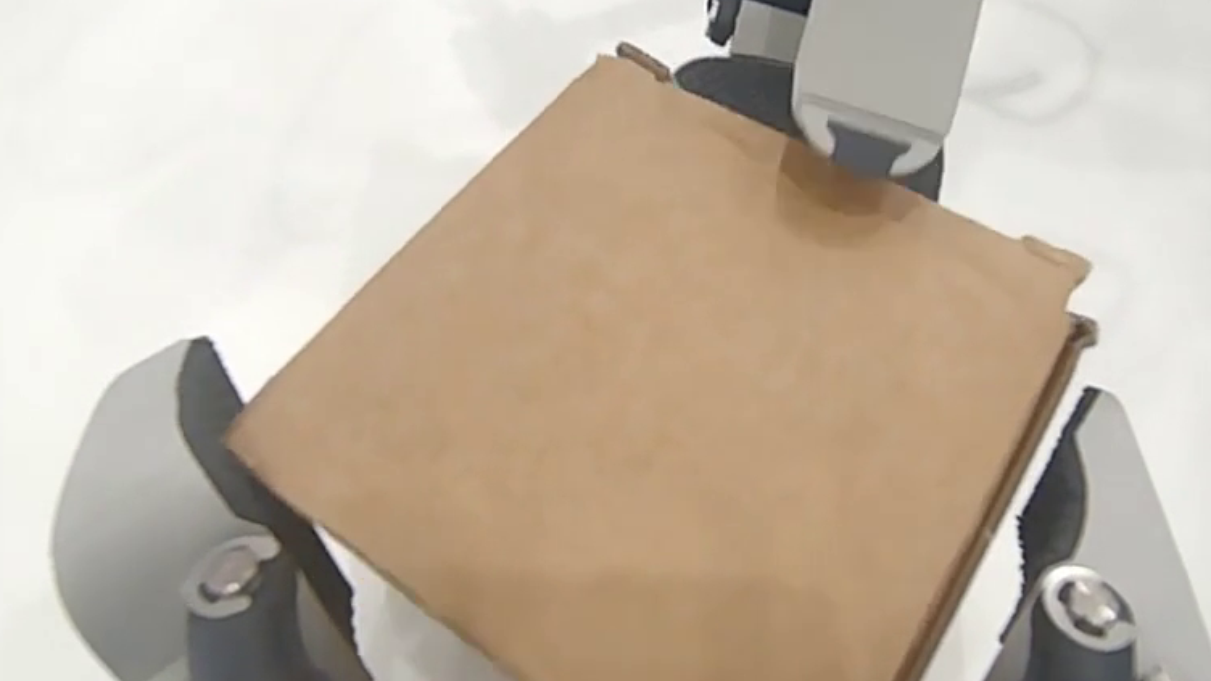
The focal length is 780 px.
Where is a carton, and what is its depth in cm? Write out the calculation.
Position in the image: (661, 367)
Endpoints: (426, 226), (964, 585)
Size in the image = sqrt((964 - 426)^2 + (585 - 226)^2) = 647 px
True size ≈ 8.3 cm
Distance = focal length * true size / size in the image = 780 * 8.3 / 647 = 10.0 cm
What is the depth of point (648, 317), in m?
0.100
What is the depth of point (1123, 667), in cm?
7.5
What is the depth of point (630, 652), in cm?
8.1
